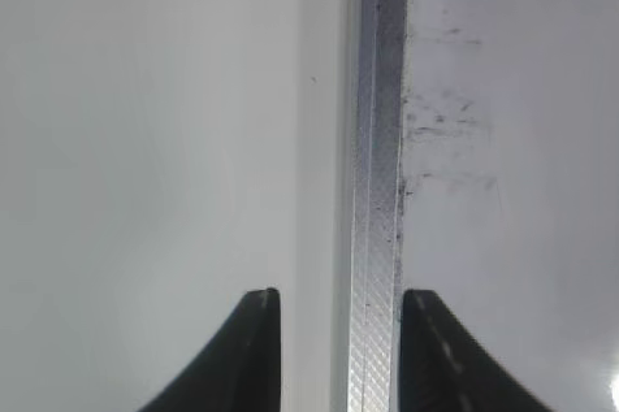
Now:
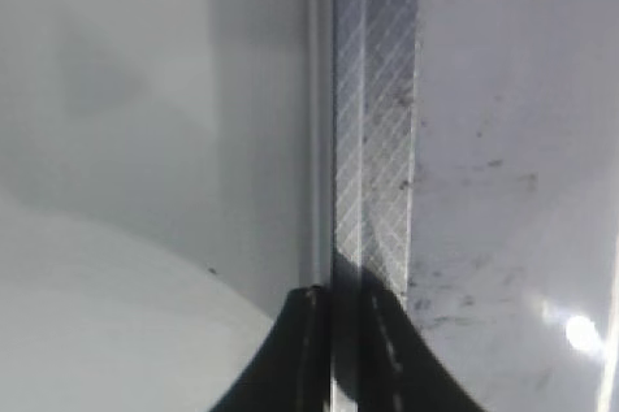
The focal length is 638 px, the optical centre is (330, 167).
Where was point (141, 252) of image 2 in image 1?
[247, 75]
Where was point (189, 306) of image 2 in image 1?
[272, 114]
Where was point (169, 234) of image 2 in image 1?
[264, 65]
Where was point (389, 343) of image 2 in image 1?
on the gripper
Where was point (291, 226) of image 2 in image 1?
[335, 70]
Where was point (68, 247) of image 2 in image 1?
[209, 66]
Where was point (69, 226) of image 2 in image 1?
[211, 53]
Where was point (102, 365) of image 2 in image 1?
[220, 145]
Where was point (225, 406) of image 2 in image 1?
on the gripper
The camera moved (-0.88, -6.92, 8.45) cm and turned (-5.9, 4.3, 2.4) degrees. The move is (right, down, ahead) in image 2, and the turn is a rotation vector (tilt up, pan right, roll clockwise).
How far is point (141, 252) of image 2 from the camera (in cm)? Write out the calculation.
In image 1: (247, 75)
Lens distortion: small
With the camera's turn undone = (247, 75) rotated by (5.9, -4.3, -2.4) degrees = (190, 10)
Shift in y = 10 - 252 = -242 px
Pixels from centre = 10 - 167 = -157 px
Depth = (focal length · move down - pixels from centre · move ahead) / shift = (638 · (-6.92) - (-157) · 8.45) / (-242) = (-4414.96 - (-1326.65)) / (-242) = -3088.31 / (-242) = 12.8 cm
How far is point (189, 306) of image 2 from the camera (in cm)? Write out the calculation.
In image 1: (272, 114)
Lens distortion: small
With the camera's turn undone = (272, 114) rotated by (5.9, -4.3, -2.4) degrees = (218, 50)
Shift in y = 50 - 306 = -256 px
Pixels from centre = 50 - 167 = -117 px
Depth = (focal length · move down - pixels from centre · move ahead) / shift = (638 · (-6.92) - (-117) · 8.45) / (-256) = (-4414.96 - (-988.65)) / (-256) = -3426.31 / (-256) = 13.4 cm
